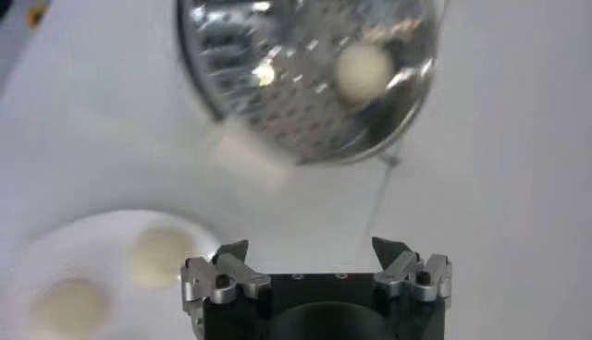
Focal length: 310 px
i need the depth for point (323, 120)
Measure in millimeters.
About 381 mm.

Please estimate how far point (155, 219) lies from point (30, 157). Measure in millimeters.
About 164 mm.

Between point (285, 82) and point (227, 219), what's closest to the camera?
Point (285, 82).

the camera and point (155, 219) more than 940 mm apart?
No.

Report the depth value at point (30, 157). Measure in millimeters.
About 374 mm.

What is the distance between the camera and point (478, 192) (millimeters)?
About 715 mm.

